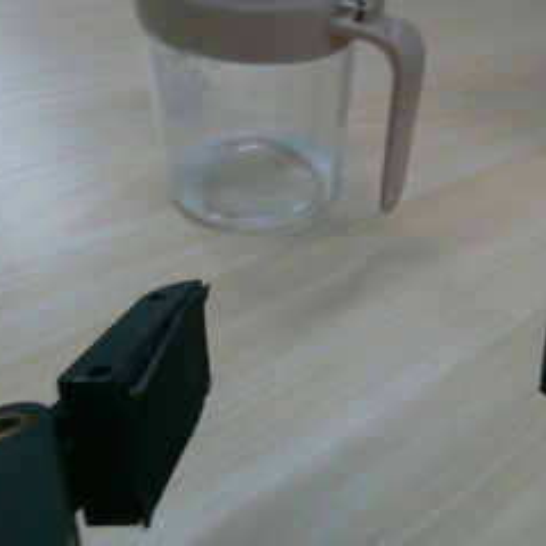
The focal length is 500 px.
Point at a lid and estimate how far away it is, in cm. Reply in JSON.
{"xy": [240, 30], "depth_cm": 15.0}
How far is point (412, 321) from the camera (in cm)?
18.9
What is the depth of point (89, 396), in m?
0.063
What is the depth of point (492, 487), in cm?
14.8
